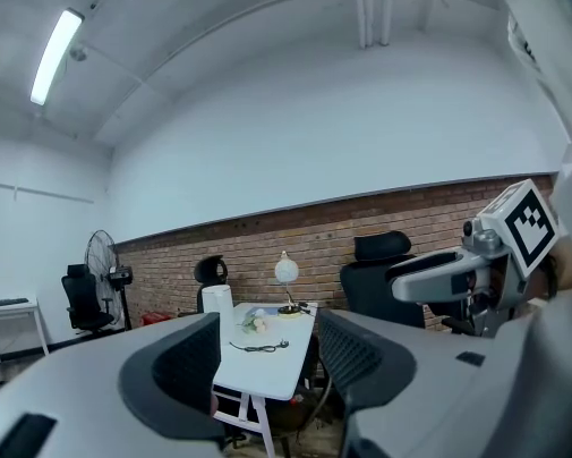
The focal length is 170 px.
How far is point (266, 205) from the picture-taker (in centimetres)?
116.9

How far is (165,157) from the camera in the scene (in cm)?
149.8

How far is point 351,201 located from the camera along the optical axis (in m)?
1.158

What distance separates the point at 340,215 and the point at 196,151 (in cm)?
136.6

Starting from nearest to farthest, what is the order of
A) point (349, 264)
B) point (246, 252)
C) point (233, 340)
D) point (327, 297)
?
point (233, 340) < point (349, 264) < point (327, 297) < point (246, 252)

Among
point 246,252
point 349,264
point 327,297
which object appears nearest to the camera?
point 349,264

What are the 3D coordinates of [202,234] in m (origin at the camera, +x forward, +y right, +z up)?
(1.456, -0.764, -0.046)

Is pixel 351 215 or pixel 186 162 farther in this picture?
pixel 186 162

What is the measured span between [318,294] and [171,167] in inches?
70.06

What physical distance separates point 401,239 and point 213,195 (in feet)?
4.442

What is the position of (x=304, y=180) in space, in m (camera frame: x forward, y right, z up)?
(1.114, 0.122, 0.318)

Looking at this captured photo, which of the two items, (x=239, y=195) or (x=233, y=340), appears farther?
(x=239, y=195)

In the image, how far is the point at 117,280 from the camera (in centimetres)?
97.7

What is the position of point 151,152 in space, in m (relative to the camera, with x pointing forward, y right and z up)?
(1.588, -1.579, 0.924)

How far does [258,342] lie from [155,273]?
166.0 centimetres

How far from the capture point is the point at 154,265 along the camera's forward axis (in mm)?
1619

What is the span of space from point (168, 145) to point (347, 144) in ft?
5.796

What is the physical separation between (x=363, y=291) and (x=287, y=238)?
2.046 feet

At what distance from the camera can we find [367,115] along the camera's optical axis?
102.5cm

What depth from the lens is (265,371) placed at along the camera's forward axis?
1.562 ft

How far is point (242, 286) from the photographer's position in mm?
1318

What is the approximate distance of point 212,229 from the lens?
1.430 meters

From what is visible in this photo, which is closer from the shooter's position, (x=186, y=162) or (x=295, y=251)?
(x=295, y=251)
